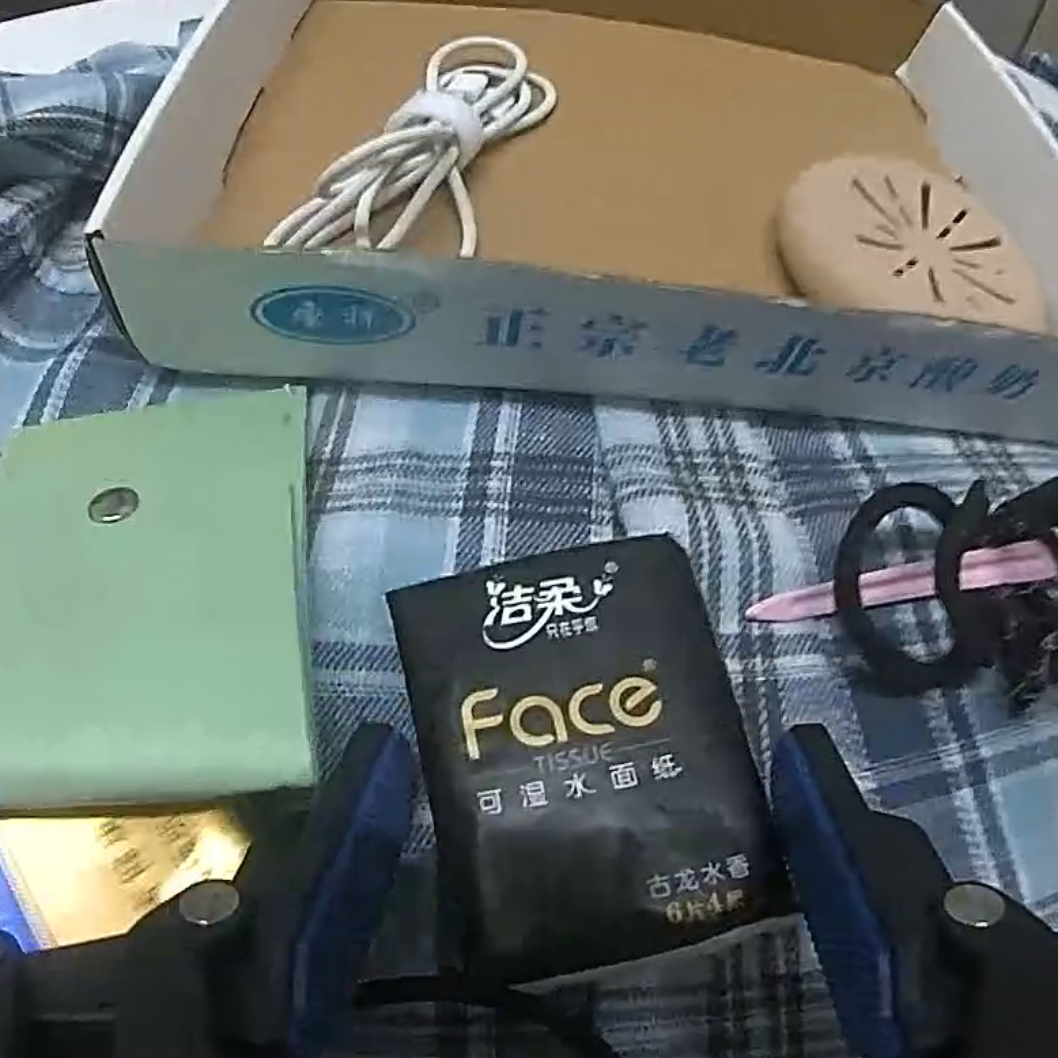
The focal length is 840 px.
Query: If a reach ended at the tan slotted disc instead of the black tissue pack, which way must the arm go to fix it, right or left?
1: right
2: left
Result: 2
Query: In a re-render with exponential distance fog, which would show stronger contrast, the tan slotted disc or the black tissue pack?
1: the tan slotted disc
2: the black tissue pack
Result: 2
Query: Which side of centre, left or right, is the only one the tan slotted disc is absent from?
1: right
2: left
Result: 2
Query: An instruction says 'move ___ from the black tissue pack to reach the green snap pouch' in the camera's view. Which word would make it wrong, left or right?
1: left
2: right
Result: 2
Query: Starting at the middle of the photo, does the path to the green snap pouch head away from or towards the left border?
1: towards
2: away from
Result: 1
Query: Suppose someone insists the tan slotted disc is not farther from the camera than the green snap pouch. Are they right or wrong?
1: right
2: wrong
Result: 2
